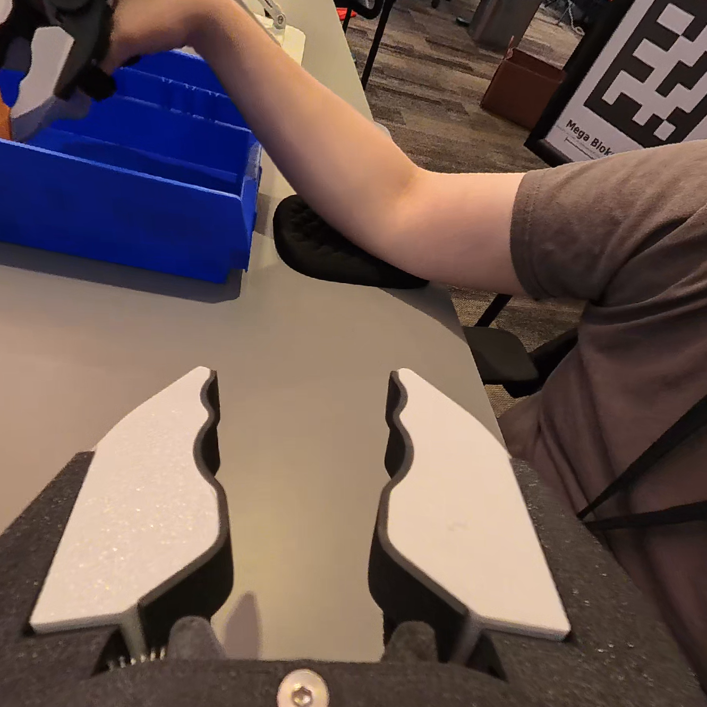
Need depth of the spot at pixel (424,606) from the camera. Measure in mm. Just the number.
65
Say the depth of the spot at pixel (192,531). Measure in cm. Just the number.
6.8
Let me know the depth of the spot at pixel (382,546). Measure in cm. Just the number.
7.0
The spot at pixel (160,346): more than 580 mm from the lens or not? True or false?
False
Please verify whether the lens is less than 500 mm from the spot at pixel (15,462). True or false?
True
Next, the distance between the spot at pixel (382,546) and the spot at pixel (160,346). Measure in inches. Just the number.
12.6
